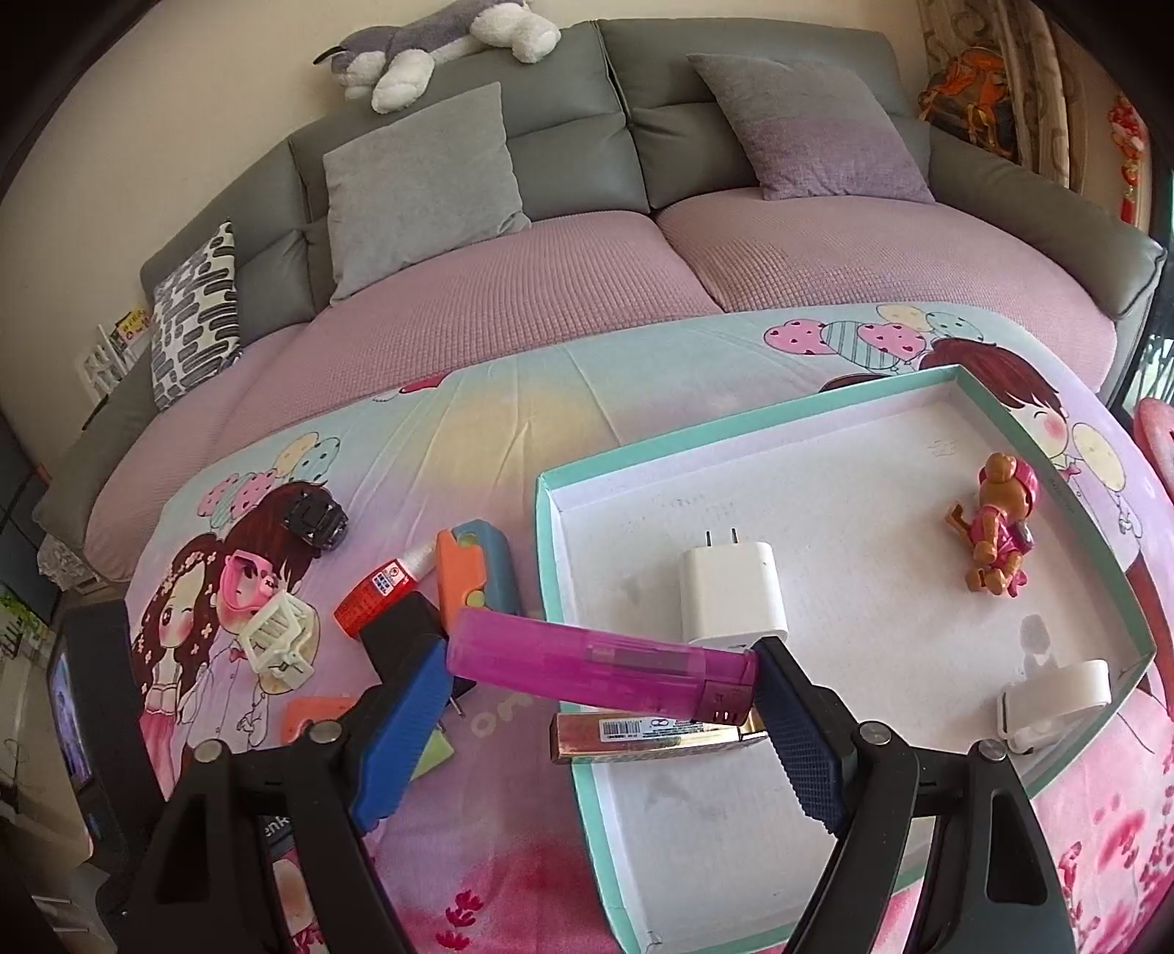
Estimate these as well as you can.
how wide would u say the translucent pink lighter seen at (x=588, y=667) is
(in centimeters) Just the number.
1.8
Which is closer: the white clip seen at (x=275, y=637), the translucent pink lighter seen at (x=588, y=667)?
translucent pink lighter
